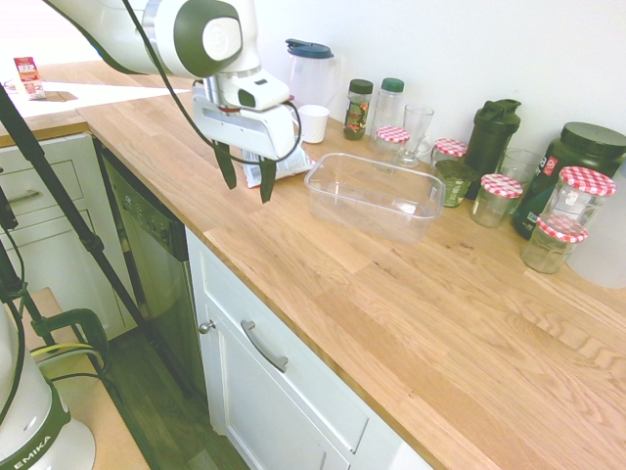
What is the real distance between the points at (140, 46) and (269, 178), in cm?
26.5
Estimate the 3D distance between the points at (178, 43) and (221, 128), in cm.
20.3
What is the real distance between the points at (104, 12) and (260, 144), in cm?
24.8
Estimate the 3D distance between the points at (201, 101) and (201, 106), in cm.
1.1
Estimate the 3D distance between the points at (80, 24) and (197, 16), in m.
0.143
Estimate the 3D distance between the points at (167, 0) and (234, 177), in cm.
32.2
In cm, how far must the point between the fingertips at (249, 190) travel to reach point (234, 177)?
4.2
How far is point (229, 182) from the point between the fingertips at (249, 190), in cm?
4.2
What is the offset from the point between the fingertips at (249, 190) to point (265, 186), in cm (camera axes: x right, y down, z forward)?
3.5, -0.1, -5.1
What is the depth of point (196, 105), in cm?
63.9
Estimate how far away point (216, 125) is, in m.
0.633
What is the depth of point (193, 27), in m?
0.426
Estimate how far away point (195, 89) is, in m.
0.643
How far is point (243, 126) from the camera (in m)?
0.595
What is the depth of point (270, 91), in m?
0.539
